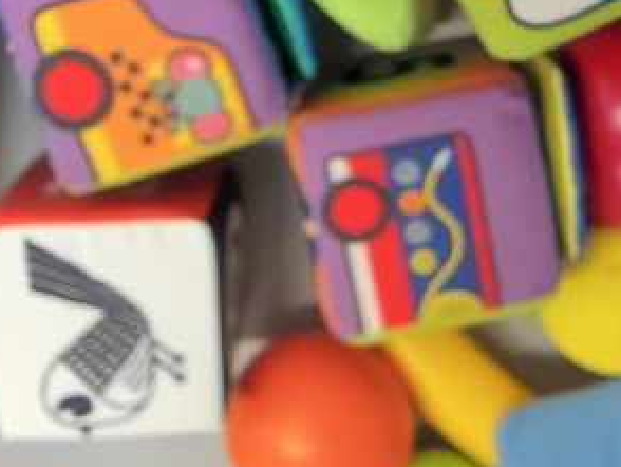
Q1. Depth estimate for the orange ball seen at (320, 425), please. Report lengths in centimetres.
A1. About 38.2 centimeters

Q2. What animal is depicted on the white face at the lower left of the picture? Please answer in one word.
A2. Bird

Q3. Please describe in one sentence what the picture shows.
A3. The picture shows a slightly blurred close view of colourful toys, including illustrated soft cubes, a white-faced cube with a black drawing of an upside-down bird, a round orange object, and various yellow, green, red and blue items.

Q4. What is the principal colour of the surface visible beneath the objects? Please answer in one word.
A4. Grey

